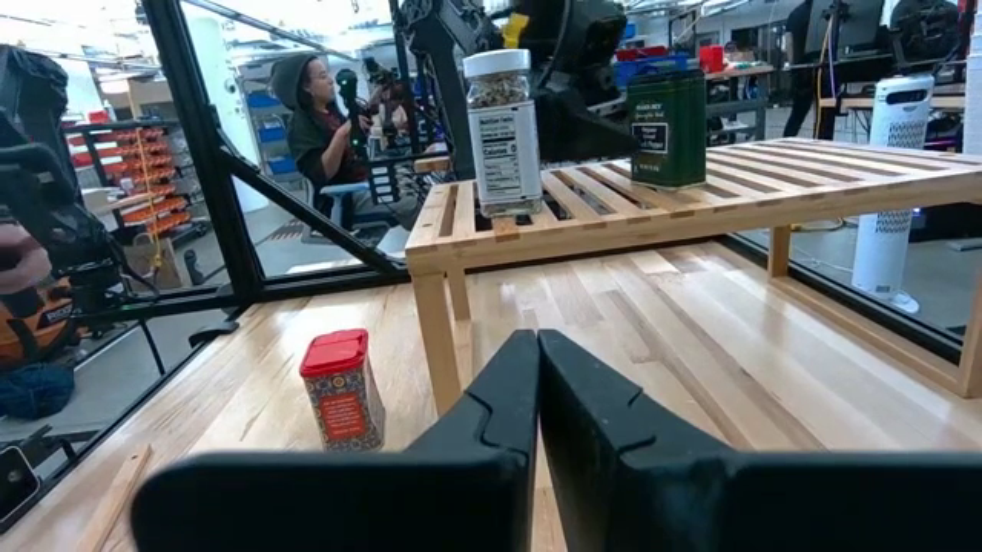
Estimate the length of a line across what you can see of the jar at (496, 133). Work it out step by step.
True span ≈ 4.6 cm
Edges: (469, 136), (535, 130)
Span in the image = √((535 - 469)² + (136 - 130)²) = 66 px
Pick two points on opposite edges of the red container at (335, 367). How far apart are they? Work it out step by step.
True span ≈ 4.7 cm
Edges: (312, 400), (375, 386)
Span in the image = √((375 - 312)² + (400 - 386)²) = 65 px
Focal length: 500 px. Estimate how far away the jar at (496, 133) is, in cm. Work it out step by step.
Distance = focal length · true span / span in the image = 500 · 4.6 / 66 = 34.8 cm
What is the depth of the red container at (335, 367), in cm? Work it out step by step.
Distance = focal length · true span / span in the image = 500 · 4.7 / 65 = 36.2 cm
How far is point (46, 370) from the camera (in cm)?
226.3
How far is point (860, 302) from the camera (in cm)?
49.8
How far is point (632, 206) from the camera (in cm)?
35.3
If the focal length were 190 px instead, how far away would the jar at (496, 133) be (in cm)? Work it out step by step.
Distance = focal length · true span / span in the image = 190 · 4.6 / 66 = 13.2 cm
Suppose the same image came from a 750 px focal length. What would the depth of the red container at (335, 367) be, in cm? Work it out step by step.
Distance = focal length · true span / span in the image = 750 · 4.7 / 65 = 54.2 cm
